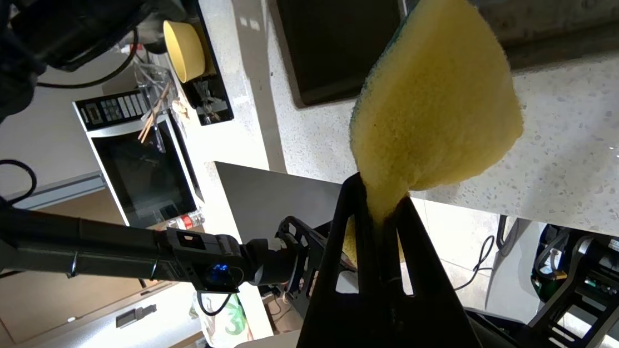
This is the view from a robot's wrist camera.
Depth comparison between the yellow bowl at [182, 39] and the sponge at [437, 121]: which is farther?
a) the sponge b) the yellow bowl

b

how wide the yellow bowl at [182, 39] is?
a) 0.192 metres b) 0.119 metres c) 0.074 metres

c

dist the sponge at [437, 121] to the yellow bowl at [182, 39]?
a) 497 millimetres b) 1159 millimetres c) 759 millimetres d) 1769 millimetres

c

